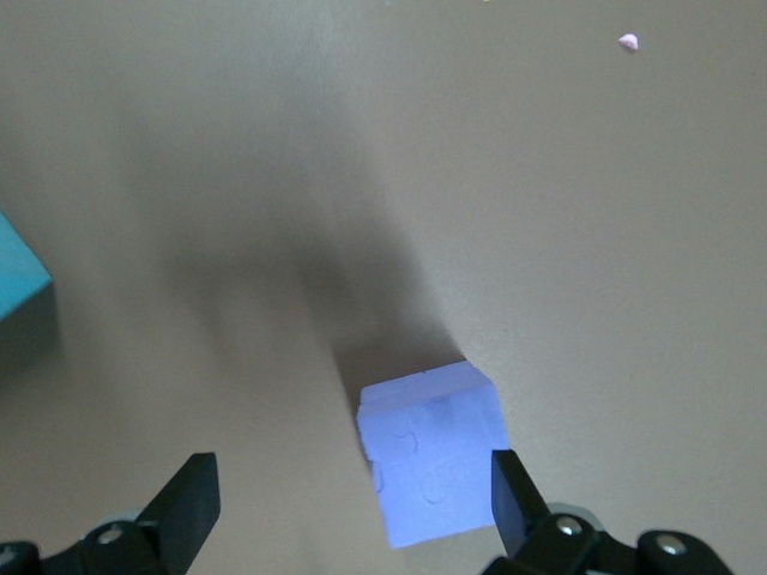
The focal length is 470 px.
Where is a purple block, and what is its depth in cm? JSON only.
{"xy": [429, 425], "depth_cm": 19.3}
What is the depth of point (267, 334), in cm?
24.8
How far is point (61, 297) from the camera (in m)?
0.246
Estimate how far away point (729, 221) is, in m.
0.253
